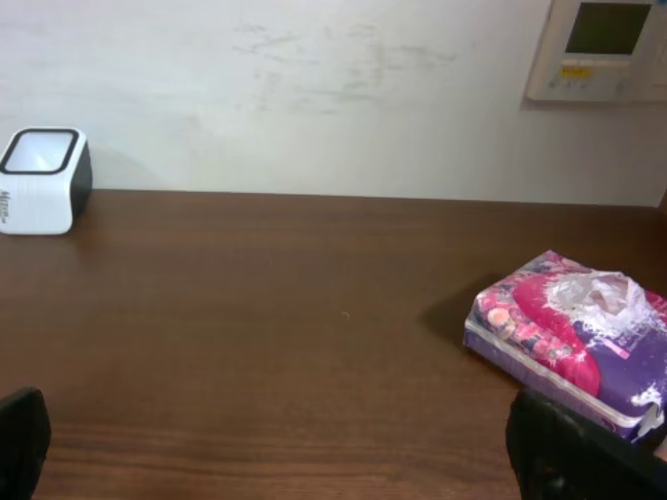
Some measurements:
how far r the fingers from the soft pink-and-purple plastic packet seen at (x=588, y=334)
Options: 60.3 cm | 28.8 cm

28.8 cm

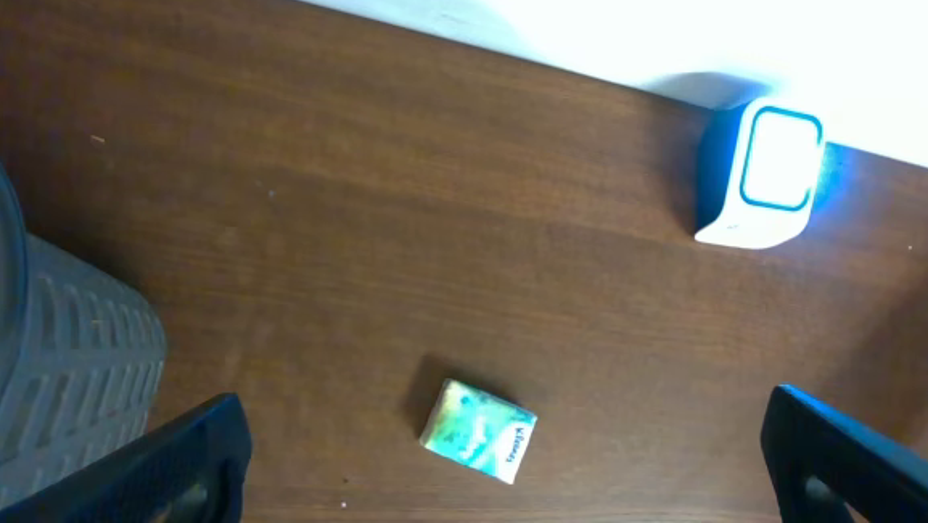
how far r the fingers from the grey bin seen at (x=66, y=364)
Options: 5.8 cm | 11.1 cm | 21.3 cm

21.3 cm

